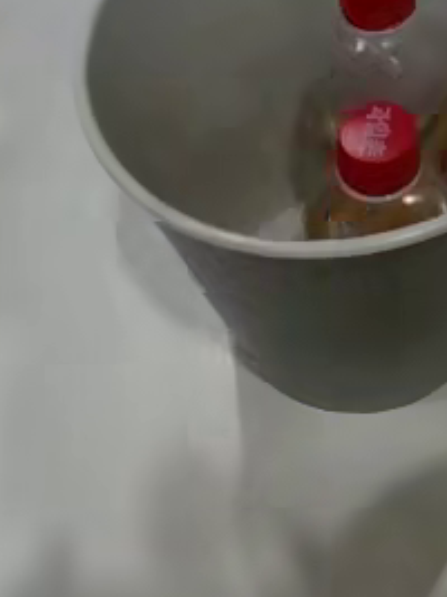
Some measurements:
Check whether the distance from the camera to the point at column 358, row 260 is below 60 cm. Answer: Yes.
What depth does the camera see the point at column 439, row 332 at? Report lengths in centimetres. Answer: Roughly 41.7 cm from the viewpoint.
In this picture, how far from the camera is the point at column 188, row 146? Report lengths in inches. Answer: I'd say 18.3 in.
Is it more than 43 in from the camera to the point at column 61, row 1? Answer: No.
